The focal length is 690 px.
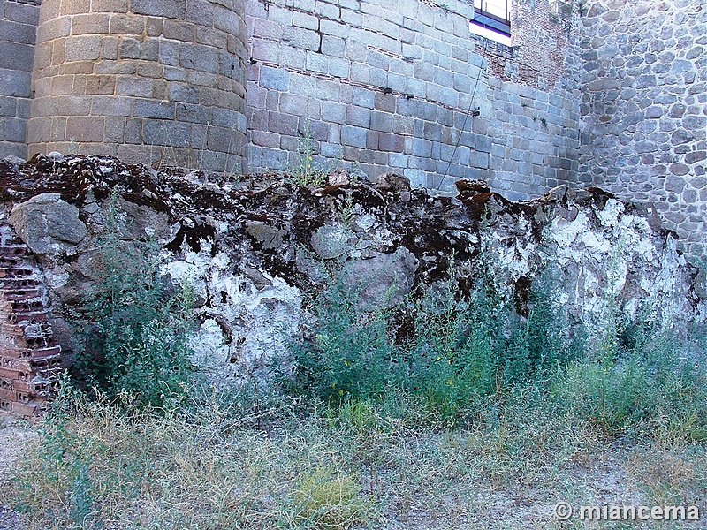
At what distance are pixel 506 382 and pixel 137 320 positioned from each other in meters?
2.39

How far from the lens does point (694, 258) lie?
10.2 m

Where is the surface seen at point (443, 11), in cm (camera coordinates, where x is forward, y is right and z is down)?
(992, 128, -362)

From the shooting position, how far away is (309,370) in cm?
415

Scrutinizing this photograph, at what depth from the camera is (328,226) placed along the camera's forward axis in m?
4.75

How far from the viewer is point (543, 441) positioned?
369 centimetres

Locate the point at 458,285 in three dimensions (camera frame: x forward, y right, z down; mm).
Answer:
(5246, 792, 157)

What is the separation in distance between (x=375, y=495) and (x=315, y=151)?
600 cm

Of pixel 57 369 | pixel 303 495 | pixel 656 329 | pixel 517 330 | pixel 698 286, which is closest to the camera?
pixel 303 495

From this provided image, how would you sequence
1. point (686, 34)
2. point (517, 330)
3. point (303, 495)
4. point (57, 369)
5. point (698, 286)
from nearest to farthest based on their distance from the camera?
1. point (303, 495)
2. point (57, 369)
3. point (517, 330)
4. point (698, 286)
5. point (686, 34)

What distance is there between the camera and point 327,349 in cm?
407

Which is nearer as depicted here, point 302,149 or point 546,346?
point 546,346

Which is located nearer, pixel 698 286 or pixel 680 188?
pixel 698 286

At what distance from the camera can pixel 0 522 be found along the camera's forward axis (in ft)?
8.55

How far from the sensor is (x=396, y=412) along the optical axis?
3873 mm

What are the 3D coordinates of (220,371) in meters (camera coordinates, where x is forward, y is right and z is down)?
(4.19, -0.80, 0.64)

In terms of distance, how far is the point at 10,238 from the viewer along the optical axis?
3725 millimetres

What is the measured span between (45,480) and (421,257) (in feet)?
10.2

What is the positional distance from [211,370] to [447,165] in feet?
22.0

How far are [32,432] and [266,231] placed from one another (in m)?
1.88

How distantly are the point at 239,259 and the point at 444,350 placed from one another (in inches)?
56.8

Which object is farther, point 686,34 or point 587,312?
point 686,34

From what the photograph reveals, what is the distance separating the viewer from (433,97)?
987 centimetres
